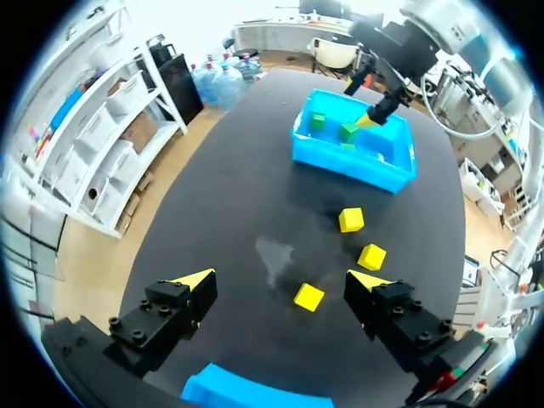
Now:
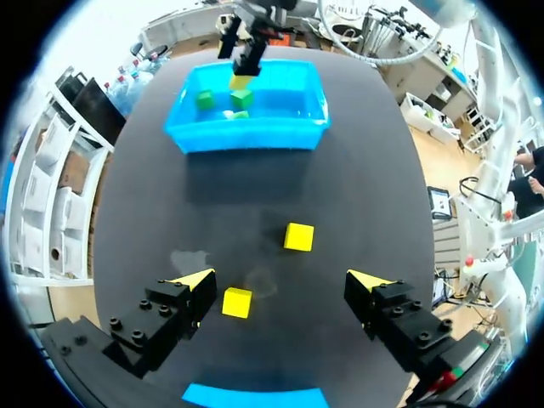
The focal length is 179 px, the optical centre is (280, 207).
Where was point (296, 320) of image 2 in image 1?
[344, 327]
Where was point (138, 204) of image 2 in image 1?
[233, 185]
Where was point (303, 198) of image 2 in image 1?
[379, 229]
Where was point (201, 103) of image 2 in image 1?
[313, 122]
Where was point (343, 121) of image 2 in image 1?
[418, 176]
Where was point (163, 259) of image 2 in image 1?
[247, 244]
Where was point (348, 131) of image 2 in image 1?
[420, 186]
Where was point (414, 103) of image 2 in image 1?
[470, 169]
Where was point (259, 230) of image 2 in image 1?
[342, 244]
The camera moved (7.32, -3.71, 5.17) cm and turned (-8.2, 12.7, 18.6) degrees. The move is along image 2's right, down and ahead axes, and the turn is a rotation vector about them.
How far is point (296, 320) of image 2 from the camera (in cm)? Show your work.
Match in image 1: (344, 327)
Lens distortion: too large to triangulate
Depth by eye ≈ 21.1 cm
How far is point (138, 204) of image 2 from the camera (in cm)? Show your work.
Match in image 1: (233, 185)
Lens distortion: too large to triangulate
Depth by eye ≈ 23.4 cm
